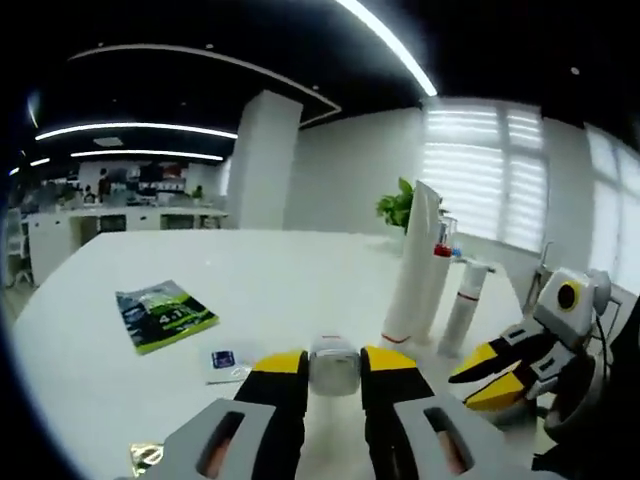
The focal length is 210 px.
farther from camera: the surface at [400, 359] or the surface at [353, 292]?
surface at [353, 292]
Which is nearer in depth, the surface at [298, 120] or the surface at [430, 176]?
surface at [430, 176]
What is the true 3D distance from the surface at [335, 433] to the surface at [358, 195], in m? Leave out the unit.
3.05
